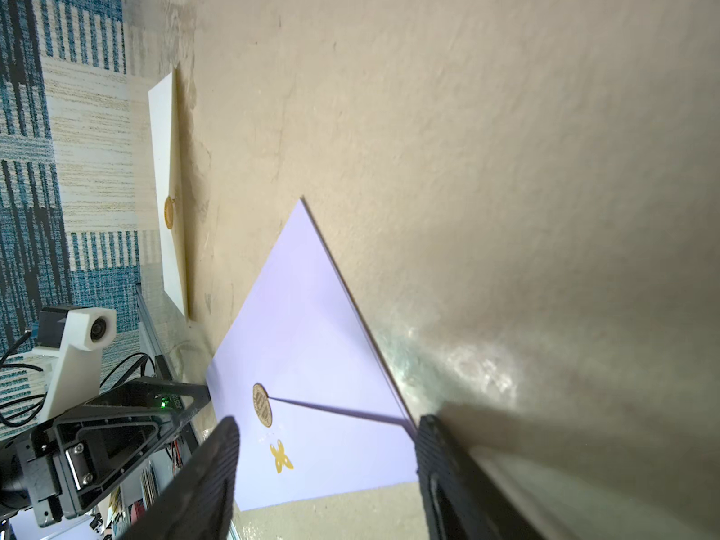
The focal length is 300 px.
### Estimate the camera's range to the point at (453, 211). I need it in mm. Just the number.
86

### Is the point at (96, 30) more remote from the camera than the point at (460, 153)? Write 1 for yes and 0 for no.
1

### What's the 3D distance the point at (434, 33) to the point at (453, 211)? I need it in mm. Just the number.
45

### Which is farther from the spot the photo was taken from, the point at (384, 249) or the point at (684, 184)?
point at (384, 249)

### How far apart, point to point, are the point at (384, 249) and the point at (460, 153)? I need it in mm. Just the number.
36

